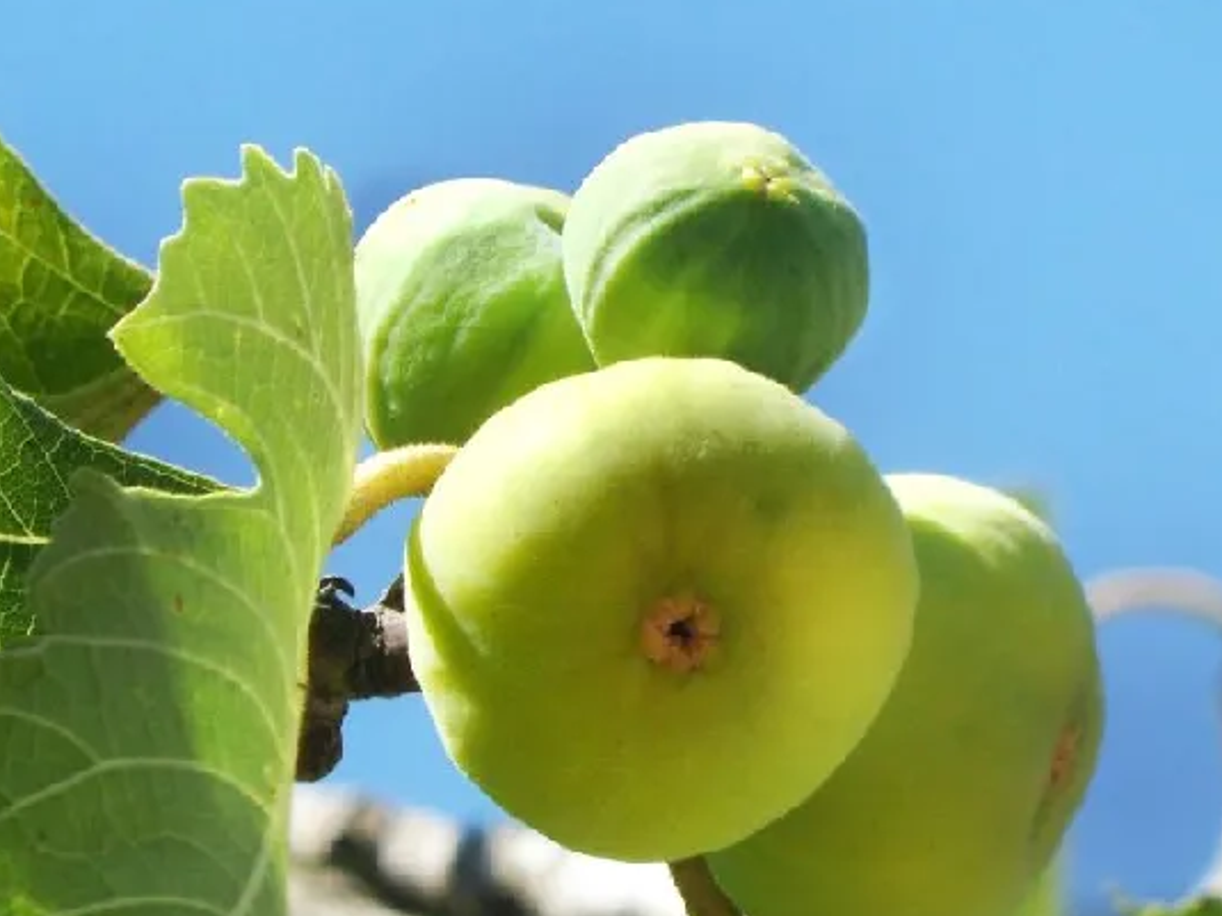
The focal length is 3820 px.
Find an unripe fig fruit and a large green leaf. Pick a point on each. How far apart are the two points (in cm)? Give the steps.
Unripe fig fruit: at (656, 606), depth ~ 31.4 cm
Large green leaf: at (129, 818), depth ~ 30.6 cm
Offset in the image plane ~ 4.5 cm
Depth offset = 31.4 - 30.6 = 0.8 cm
Distance = sqrt(offset in the image plane**2 + depth offset**2) = sqrt(4.5**2 + 0.8**2) = 4.6 cm
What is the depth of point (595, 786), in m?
0.32
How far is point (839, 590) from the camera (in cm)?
31.8
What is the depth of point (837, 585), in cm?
31.8
